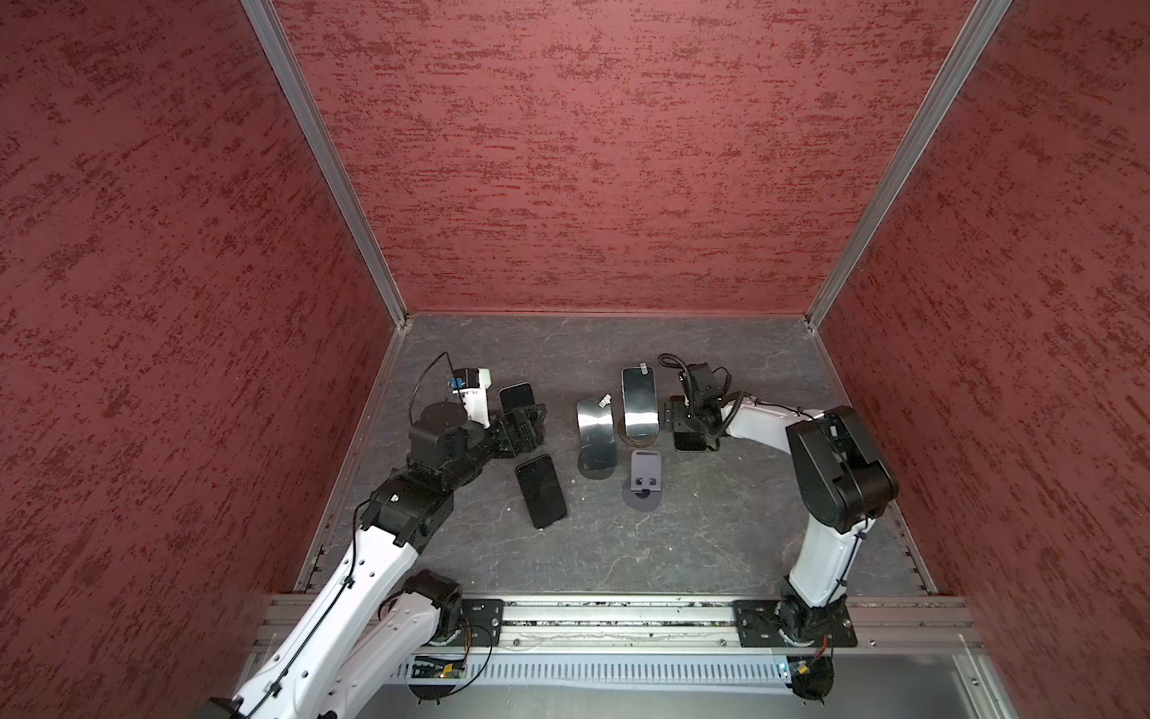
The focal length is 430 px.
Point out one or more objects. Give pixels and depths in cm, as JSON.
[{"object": "black phone", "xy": [513, 399], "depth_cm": 91.2}, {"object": "white slotted cable duct", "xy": [444, 673], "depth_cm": 72.8}, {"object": "dark round centre stand", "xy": [598, 474], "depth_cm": 92.4}, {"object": "reflective phone on centre stand", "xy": [598, 459], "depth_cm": 88.5}, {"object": "aluminium front rail", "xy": [527, 621], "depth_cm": 77.0}]
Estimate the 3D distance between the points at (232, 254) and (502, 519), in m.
0.652
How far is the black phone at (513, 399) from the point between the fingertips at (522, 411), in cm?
17.7
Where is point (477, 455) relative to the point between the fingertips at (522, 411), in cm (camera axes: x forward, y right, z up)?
-12.8, -4.4, -4.5
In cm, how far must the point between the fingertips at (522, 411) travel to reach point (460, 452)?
18.7
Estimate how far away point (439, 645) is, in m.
0.717
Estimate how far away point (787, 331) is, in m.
1.205
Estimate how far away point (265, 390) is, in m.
0.751
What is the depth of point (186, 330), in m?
0.603
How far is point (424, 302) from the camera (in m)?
1.242
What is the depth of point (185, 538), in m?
0.605
